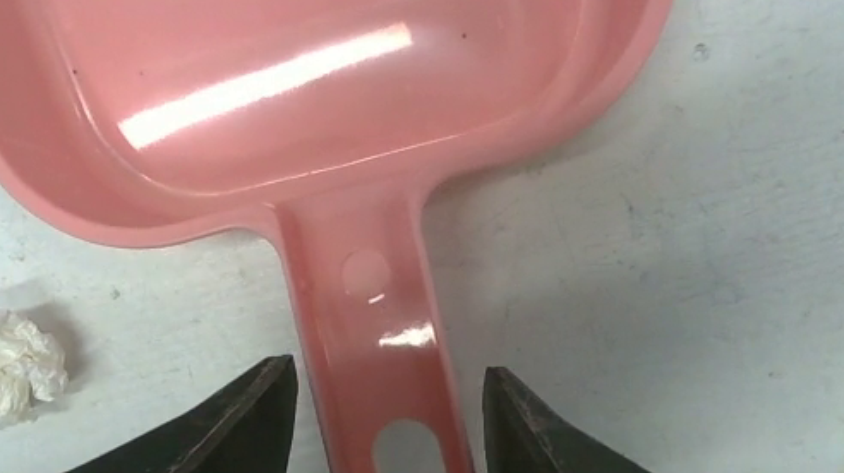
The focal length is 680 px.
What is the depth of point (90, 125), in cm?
15.5
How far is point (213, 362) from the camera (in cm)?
16.7
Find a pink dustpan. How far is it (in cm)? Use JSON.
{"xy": [189, 60], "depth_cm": 15.2}
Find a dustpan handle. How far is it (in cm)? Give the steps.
Location: (352, 245)
Edge pixels: (322, 418), (453, 390)
Span in the image = √((453 - 322)² + (418 - 390)²) = 134 px
Actual span ≈ 2.5 cm
Depth = focal length × actual span / span in the image = 680 × 2.5 / 134 = 12.7 cm
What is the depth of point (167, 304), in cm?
16.5
